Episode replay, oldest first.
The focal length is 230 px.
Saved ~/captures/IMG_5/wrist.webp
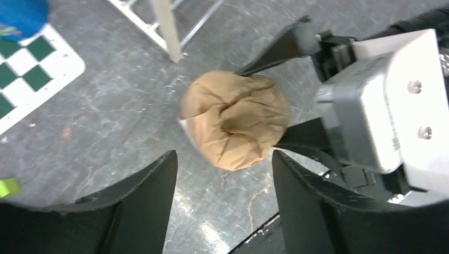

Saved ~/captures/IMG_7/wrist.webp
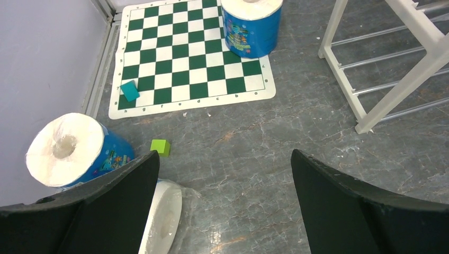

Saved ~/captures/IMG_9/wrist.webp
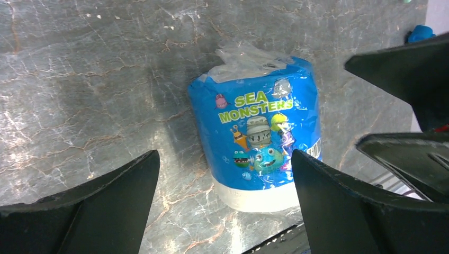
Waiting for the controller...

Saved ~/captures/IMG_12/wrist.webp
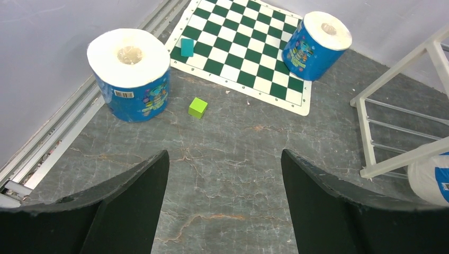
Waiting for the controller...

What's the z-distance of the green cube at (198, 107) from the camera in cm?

40.2

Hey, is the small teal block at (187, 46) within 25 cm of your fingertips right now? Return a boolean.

False

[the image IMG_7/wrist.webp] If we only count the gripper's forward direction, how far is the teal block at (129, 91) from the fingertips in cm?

26.8

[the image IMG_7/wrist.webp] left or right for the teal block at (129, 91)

left

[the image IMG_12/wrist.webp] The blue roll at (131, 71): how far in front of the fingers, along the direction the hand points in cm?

17.8

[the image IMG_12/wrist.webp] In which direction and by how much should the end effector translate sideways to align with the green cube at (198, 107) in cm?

5.0 to the left

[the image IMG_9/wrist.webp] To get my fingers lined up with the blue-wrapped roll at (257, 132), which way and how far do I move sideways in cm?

2.3 to the right

